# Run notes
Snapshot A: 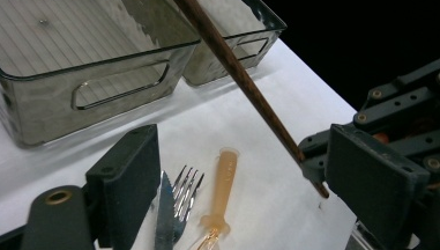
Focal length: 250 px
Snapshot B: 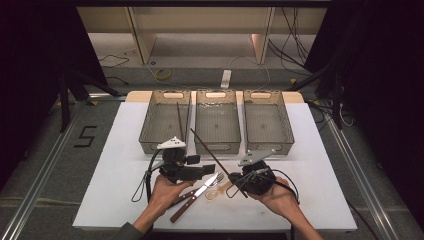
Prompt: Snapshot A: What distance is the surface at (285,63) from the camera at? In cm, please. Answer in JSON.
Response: {"answer_cm": 45.5}

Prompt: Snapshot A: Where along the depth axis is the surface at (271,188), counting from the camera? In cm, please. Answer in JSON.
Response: {"answer_cm": 26.9}

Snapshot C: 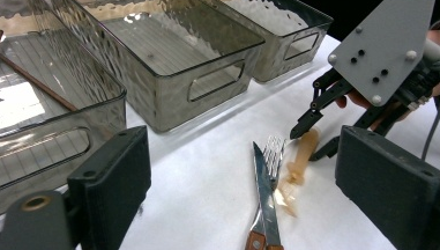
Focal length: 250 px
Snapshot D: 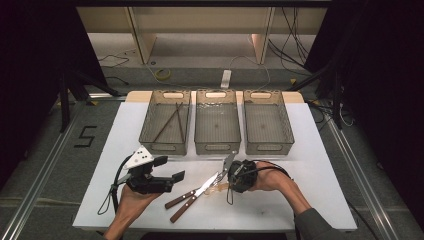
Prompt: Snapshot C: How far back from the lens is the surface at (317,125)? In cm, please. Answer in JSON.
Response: {"answer_cm": 32.7}

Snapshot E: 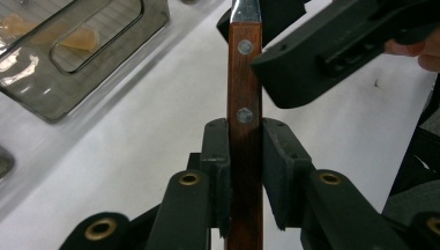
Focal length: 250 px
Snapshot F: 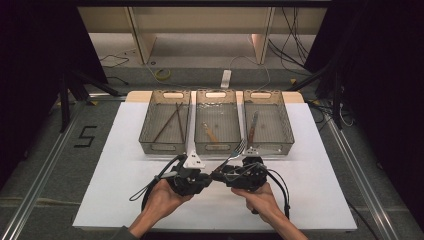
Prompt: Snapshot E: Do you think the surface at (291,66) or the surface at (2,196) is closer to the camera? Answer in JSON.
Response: {"answer": "surface at (291,66)"}

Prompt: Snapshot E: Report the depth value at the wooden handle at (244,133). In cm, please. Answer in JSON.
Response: {"answer_cm": 8.9}

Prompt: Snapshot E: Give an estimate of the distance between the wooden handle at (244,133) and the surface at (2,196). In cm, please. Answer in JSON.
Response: {"answer_cm": 19.3}

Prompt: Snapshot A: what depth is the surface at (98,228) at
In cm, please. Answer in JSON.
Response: {"answer_cm": 6.8}

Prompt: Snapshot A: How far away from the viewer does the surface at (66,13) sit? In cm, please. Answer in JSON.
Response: {"answer_cm": 27.6}

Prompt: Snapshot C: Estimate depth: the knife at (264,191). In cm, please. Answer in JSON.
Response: {"answer_cm": 23.5}

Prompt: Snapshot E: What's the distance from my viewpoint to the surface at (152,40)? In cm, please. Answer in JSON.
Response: {"answer_cm": 24.3}

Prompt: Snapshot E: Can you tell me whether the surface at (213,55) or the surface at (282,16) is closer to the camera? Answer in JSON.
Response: {"answer": "surface at (282,16)"}

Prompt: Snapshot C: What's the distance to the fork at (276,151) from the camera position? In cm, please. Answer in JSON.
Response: {"answer_cm": 28.3}

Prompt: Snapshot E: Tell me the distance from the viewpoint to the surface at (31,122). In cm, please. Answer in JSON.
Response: {"answer_cm": 20.3}

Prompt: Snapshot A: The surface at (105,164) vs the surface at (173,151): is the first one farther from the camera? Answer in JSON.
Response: {"answer": false}

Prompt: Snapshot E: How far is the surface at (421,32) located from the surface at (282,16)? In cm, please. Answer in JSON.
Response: {"answer_cm": 6.2}

